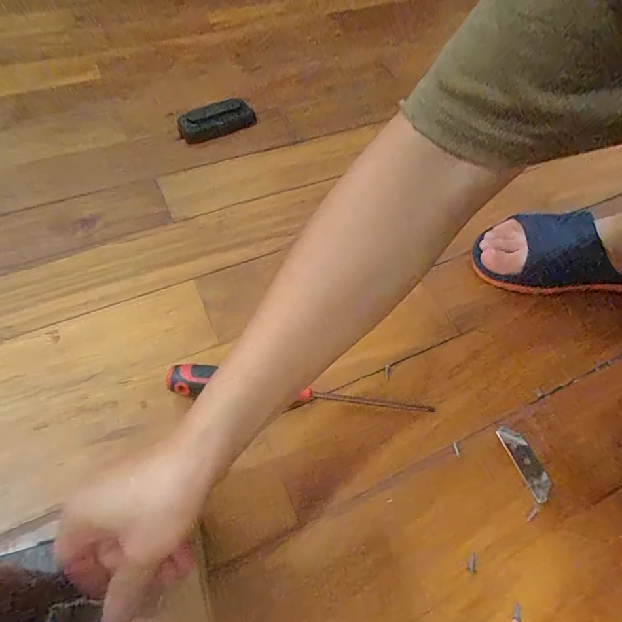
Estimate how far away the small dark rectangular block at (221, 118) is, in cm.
59.9
